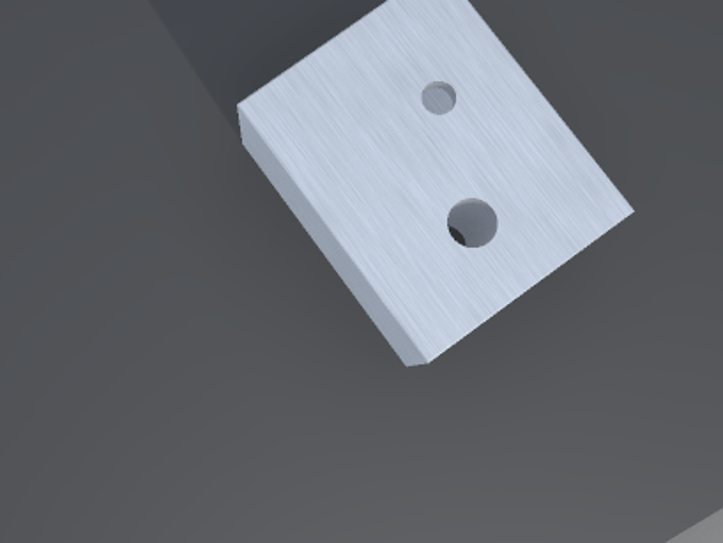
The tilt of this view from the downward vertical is 9°.
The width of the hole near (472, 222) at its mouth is 0.5 in.
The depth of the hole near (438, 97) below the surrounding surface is 0.2 in.
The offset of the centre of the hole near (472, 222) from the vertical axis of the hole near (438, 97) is 1.4 in.
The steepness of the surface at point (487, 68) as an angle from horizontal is 0°.
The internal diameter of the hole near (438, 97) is 0.4 in.
